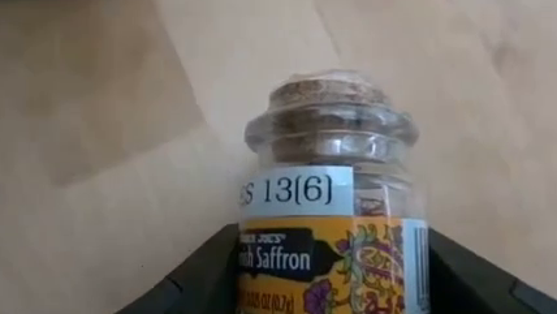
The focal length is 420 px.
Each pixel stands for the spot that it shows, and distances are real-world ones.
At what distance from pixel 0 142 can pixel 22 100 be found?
1.4cm

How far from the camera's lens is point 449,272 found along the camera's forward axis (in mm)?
77

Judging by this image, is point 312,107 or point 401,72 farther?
point 401,72

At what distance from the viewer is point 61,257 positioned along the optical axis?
11.7 centimetres

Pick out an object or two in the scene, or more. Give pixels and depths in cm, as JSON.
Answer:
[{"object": "tabletop", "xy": [30, 129], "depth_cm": 12.4}, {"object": "cork-stoppered saffron jar", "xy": [328, 246], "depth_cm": 7.3}]

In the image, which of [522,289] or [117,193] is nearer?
[522,289]

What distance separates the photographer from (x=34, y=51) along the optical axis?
0.423 ft

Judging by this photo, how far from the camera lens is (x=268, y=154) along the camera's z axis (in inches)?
3.37

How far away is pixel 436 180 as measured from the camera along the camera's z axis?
0.417ft

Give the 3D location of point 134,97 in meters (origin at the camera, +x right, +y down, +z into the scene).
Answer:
(-0.043, -0.018, 0.128)

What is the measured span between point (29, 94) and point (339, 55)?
0.308 ft

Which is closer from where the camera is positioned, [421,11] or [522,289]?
[522,289]

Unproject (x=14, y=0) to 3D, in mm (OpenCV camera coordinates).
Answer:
(-81, -48, 132)

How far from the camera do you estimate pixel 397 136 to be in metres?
0.084

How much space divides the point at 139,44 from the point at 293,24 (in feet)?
0.158

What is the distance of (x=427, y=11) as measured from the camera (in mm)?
139

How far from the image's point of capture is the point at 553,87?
13.6cm

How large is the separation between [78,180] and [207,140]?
0.126ft
